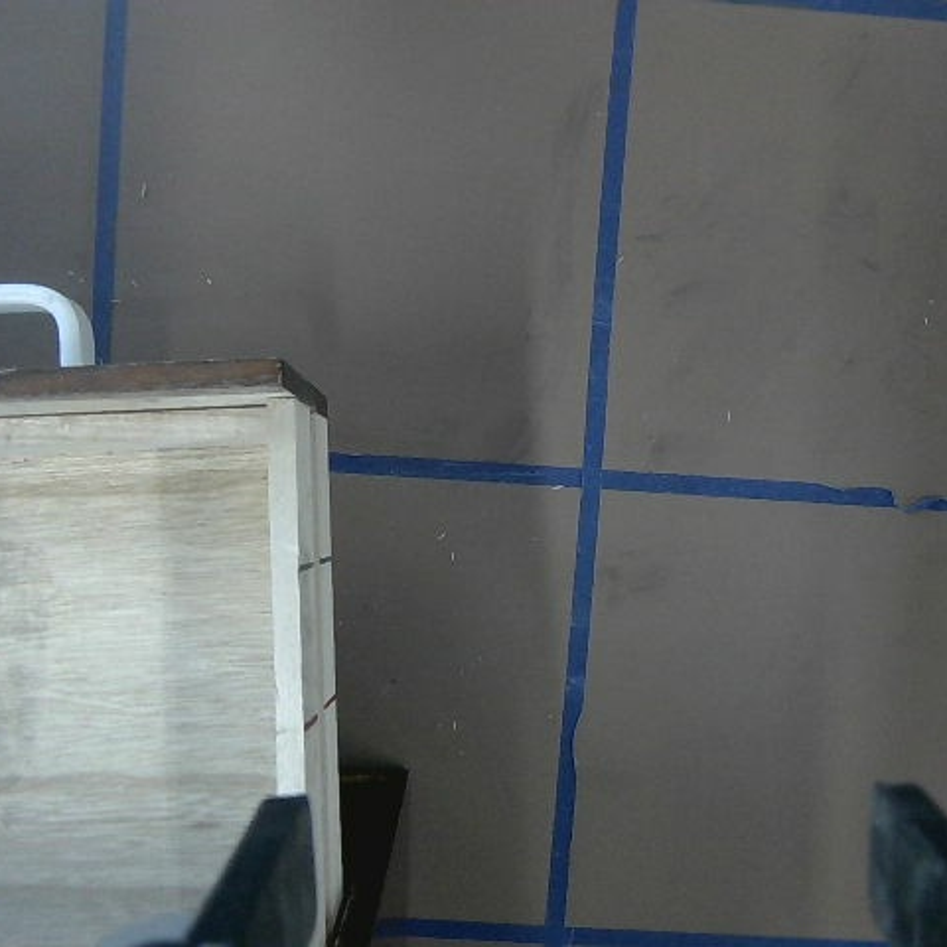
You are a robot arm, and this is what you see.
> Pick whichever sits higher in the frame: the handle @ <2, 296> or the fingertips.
The handle @ <2, 296>
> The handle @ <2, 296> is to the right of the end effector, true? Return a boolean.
False
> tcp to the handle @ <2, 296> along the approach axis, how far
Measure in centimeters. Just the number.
16.2
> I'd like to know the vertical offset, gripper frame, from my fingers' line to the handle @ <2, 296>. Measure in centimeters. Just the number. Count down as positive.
-10.3
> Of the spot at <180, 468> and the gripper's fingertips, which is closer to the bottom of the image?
The gripper's fingertips
